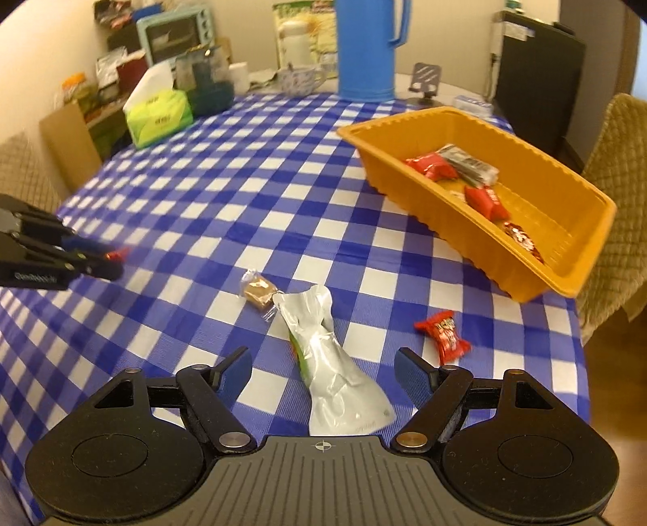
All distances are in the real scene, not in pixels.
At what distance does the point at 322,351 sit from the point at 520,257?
0.147 metres

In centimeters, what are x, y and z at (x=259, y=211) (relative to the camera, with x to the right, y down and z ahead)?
(-6.8, -7.5, 31.7)

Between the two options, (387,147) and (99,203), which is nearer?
(387,147)

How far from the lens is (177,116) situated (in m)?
0.507

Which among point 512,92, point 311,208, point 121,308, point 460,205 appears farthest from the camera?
point 512,92

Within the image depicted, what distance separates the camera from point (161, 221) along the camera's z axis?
323 mm

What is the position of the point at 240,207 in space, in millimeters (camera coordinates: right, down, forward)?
(-91, -80, 321)

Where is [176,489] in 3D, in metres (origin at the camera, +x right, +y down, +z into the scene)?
(-0.026, 0.037, 0.039)

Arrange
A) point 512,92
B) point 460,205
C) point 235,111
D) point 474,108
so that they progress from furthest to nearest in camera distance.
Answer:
point 512,92
point 235,111
point 474,108
point 460,205

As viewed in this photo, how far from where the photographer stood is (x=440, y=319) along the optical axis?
0.206m

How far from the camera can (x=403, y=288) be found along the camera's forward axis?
0.789ft

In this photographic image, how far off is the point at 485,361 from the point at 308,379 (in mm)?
129

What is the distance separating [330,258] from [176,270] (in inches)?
5.84

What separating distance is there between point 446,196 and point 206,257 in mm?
221

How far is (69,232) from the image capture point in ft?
0.656

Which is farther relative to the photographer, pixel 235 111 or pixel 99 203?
pixel 235 111

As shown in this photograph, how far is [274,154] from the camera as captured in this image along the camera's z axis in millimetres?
400

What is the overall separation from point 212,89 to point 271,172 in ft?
1.213

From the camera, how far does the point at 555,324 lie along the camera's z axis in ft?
0.669

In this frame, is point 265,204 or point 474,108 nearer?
point 265,204

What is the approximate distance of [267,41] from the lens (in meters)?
1.101

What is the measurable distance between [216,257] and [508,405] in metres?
0.265

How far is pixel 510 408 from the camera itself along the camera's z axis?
6.2 cm
